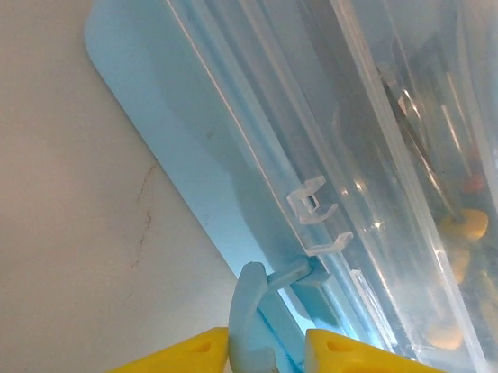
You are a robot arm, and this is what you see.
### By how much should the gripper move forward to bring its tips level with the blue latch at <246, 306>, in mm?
7 mm

